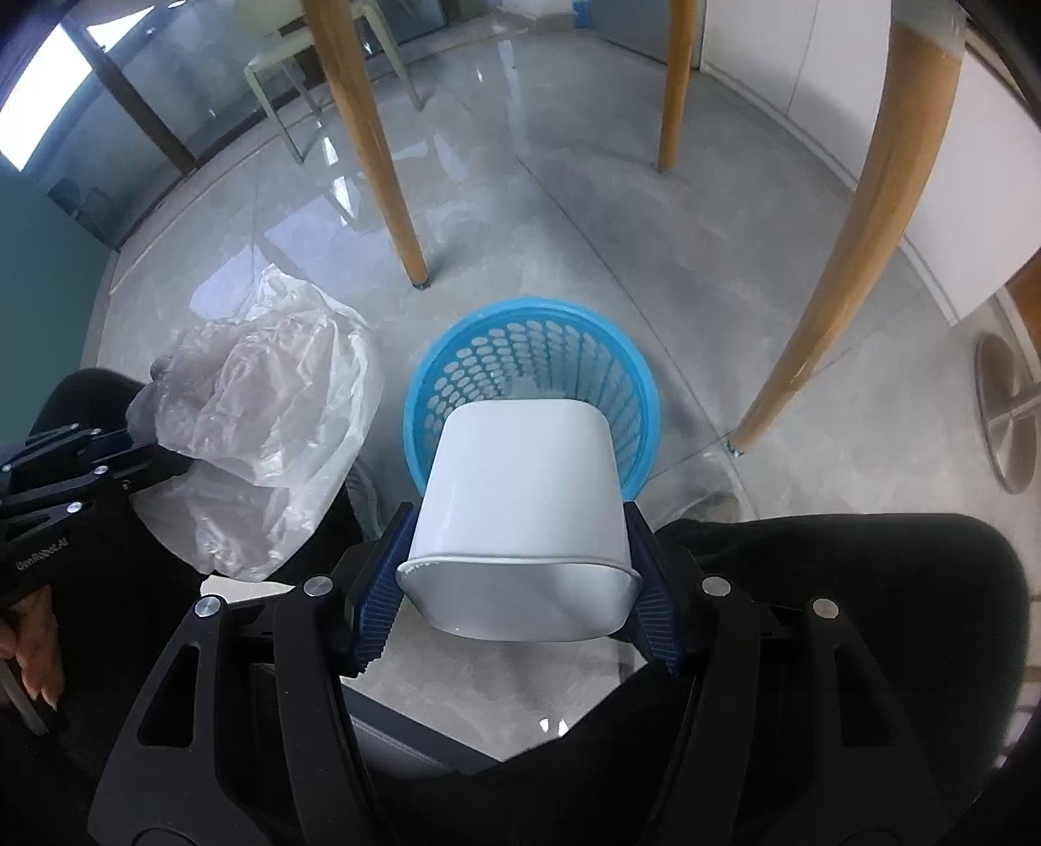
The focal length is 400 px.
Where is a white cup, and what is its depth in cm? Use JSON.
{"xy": [524, 514], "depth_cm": 8.9}
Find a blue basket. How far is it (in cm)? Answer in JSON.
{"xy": [530, 384], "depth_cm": 58.3}
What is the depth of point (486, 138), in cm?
91.7
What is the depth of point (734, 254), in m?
0.709
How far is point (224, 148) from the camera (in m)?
1.318
